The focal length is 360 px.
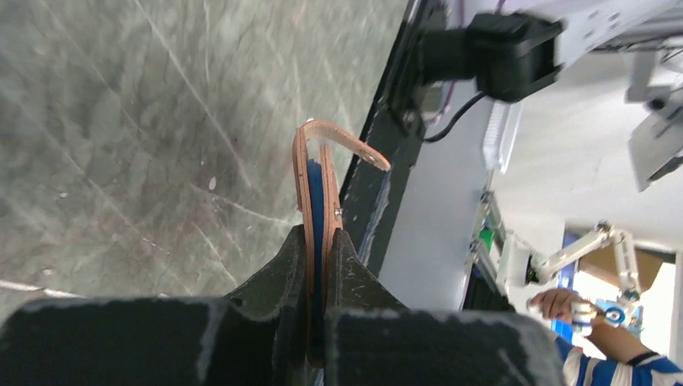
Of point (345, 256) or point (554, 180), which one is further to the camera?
point (554, 180)

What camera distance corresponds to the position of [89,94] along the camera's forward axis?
0.17 m

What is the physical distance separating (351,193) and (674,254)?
260.3cm

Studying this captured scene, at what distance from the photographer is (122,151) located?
0.19 metres

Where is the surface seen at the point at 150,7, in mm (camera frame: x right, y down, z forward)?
(-102, -99, 191)

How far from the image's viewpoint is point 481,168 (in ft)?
2.63

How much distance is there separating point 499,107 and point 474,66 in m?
0.45

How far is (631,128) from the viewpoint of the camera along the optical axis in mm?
1156

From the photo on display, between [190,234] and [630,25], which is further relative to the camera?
[630,25]

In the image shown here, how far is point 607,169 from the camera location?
1.45 m

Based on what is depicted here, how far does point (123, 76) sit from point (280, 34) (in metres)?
0.12

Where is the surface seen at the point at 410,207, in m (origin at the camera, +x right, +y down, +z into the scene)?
(0.094, 0.020, 0.498)

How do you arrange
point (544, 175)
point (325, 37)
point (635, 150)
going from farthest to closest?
point (544, 175), point (635, 150), point (325, 37)

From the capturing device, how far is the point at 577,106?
3.709 ft

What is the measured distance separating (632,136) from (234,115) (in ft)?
2.80

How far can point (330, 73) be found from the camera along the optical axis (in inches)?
12.76

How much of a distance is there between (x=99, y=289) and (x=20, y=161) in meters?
0.07

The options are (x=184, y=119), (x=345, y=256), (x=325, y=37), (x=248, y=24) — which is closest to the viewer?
(x=345, y=256)

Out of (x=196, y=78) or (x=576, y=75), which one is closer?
(x=196, y=78)

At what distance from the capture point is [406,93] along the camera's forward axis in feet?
1.42

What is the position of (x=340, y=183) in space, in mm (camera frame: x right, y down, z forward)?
(-1, -9, 356)

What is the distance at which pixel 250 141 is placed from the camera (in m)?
0.26

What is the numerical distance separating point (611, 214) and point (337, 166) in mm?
2086
